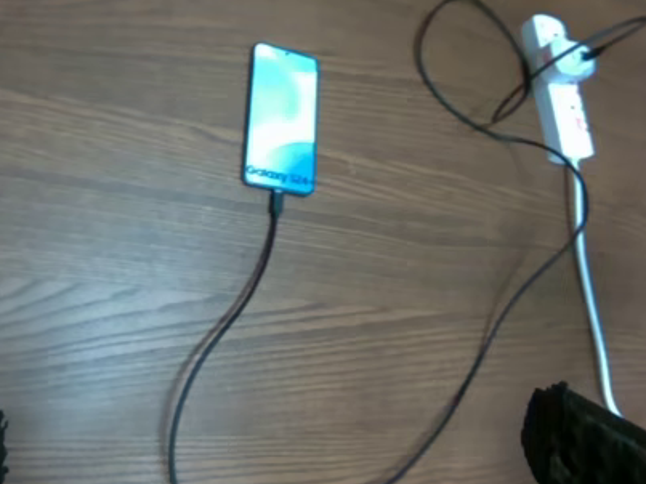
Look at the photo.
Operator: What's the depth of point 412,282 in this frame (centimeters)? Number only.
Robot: 57.2
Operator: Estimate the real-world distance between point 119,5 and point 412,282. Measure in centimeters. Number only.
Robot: 40.7
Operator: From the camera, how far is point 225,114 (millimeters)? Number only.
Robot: 505
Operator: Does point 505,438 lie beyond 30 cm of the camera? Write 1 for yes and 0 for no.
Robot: 1
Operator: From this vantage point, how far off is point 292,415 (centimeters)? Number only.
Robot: 47.3
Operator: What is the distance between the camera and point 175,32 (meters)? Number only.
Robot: 0.498
